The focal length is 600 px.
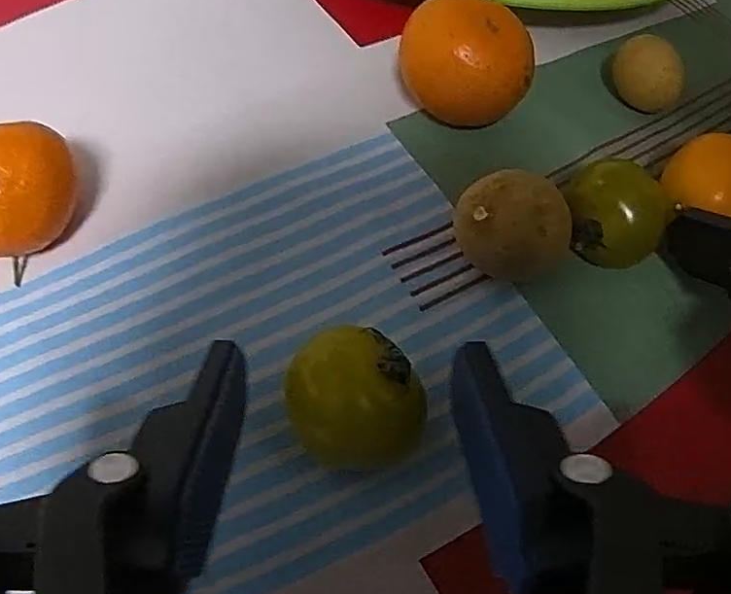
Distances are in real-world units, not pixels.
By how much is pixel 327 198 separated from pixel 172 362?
0.061 m

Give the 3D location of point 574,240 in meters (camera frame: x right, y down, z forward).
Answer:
(0.052, -0.013, 0.142)

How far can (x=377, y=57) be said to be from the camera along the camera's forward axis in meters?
0.193

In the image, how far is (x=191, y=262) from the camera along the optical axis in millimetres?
151

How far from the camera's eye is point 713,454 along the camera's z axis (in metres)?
0.126

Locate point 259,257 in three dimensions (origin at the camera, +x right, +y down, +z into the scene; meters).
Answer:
(-0.027, -0.010, 0.153)

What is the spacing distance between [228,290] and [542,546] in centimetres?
10.1

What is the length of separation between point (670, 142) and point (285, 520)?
0.532 feet

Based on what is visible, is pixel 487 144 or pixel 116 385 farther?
pixel 487 144

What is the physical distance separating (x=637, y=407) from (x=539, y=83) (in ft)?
0.376

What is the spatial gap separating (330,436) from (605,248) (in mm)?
80

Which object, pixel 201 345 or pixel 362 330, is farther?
pixel 201 345

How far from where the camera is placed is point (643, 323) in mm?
144

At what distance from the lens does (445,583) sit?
11.4 centimetres

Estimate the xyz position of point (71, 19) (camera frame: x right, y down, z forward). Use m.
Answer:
(-0.124, -0.112, 0.208)

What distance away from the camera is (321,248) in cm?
15.4

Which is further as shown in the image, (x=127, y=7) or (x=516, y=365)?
(x=127, y=7)

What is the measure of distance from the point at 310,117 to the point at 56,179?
0.262 ft

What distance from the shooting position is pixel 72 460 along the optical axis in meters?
0.124

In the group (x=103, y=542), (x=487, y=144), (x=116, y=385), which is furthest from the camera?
(x=487, y=144)

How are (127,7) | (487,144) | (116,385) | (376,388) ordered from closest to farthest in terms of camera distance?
1. (376,388)
2. (116,385)
3. (487,144)
4. (127,7)

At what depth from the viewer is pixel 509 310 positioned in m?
0.146

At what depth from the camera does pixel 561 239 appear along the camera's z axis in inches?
5.27
